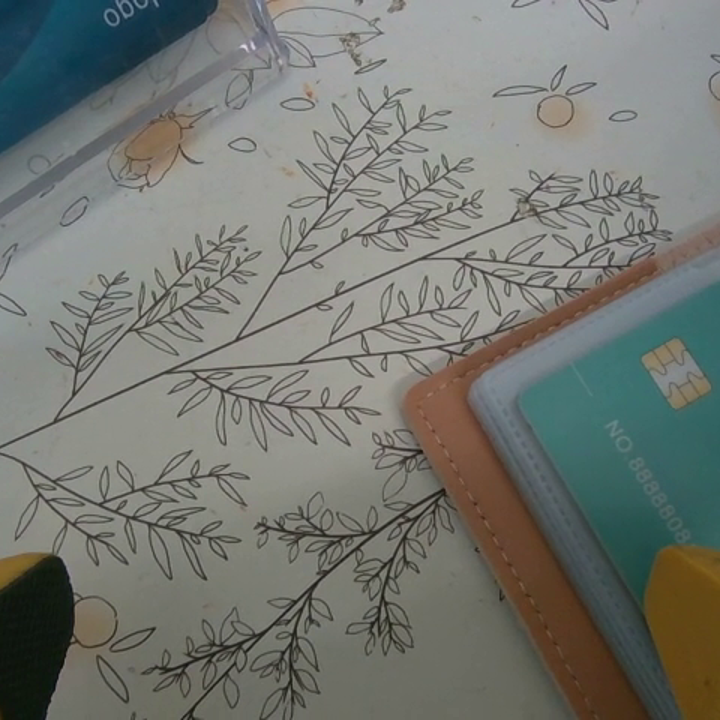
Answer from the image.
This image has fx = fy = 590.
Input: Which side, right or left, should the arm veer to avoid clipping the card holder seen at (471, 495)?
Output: Left.
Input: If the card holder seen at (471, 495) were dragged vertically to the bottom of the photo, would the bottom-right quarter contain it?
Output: Yes.
